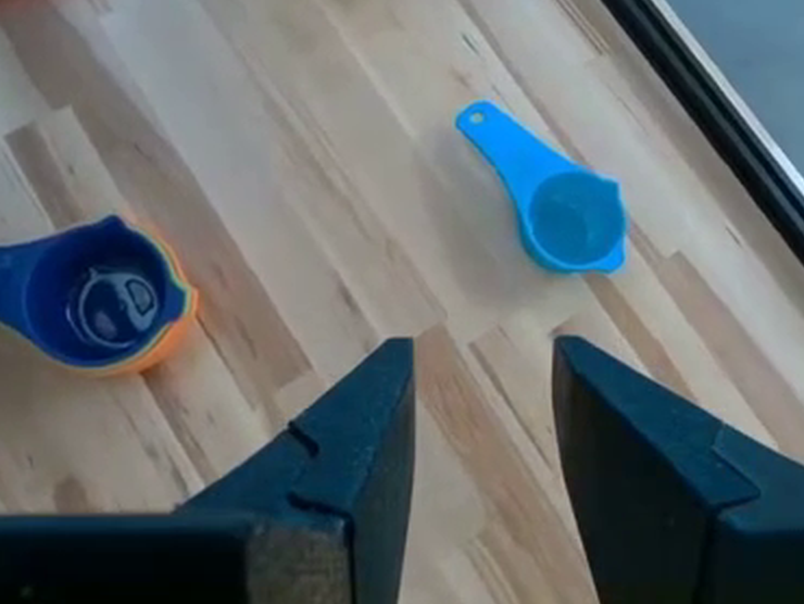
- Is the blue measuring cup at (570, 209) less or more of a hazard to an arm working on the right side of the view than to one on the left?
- more
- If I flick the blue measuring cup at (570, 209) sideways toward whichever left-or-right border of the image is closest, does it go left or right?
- right
